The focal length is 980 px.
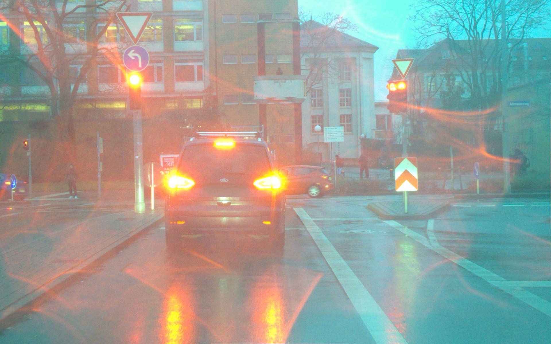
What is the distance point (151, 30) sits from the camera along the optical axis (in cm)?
2229

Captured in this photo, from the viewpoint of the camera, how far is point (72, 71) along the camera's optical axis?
22090 millimetres

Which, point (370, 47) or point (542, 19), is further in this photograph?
point (370, 47)

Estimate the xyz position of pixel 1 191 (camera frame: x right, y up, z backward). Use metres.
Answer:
(-10.68, -0.89, -38.54)

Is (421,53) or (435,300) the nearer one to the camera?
(435,300)

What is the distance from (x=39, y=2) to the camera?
21.8 metres

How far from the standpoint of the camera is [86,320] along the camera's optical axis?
8.74 m

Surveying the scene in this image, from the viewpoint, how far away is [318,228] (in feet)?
73.2

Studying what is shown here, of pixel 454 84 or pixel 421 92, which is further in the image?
pixel 421 92

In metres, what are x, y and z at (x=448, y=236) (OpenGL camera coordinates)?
(3.91, -1.51, -22.06)

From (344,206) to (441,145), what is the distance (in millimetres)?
2567

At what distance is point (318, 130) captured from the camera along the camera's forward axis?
73.1 feet

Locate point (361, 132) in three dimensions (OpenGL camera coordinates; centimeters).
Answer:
(199, 81, -2232)

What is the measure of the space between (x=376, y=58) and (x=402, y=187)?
9.64ft

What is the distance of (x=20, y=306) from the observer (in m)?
8.96

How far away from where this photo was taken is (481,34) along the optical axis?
71.4ft

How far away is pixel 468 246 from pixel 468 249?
79mm

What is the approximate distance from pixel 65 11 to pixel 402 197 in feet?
28.2

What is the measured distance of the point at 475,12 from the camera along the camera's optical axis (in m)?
21.7

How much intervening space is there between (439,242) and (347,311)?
258 cm

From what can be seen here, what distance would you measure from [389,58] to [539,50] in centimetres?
328
